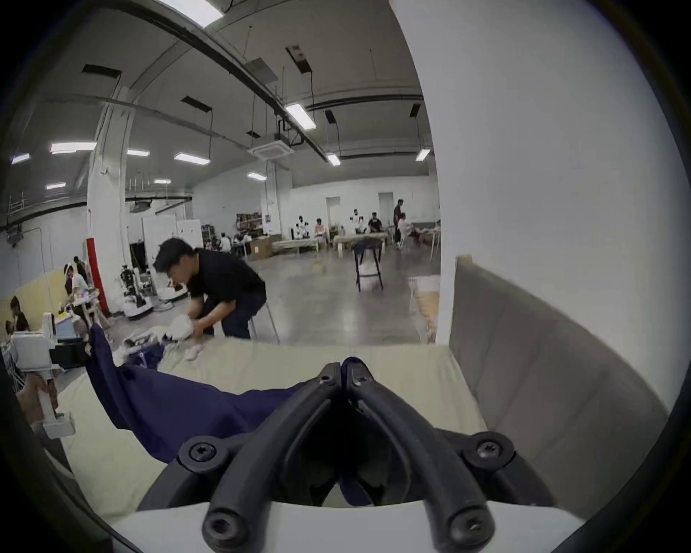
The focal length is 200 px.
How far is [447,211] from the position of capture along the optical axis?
955 mm

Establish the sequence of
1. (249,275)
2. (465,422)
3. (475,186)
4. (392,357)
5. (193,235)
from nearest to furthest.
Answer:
(465,422), (475,186), (392,357), (249,275), (193,235)

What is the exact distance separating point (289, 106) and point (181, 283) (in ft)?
12.72

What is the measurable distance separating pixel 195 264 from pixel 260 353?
26.57 inches

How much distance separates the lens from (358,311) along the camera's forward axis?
2.42 metres

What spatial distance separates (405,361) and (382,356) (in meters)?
0.10

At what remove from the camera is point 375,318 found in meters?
2.19

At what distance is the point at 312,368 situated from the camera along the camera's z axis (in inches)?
28.73

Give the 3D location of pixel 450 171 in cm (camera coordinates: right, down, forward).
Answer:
(50.5, -50.6, 82.0)

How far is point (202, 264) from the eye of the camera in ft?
3.37

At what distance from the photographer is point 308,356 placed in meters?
0.81

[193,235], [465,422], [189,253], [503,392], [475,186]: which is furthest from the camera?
[193,235]

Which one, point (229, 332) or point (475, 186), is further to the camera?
point (229, 332)

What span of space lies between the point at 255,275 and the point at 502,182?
1505mm

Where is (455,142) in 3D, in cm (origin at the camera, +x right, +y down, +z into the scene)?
(47.6, -58.2, 67.5)

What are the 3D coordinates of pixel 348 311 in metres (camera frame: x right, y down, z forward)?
(0.036, 0.419, 2.433)

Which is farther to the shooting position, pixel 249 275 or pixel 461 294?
pixel 249 275

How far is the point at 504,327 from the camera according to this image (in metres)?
0.37

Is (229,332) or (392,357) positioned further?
(229,332)

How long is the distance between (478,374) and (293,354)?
70.6cm

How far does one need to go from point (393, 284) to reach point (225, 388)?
9.643ft

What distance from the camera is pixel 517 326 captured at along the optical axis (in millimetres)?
317

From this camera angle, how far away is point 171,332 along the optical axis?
2.615ft
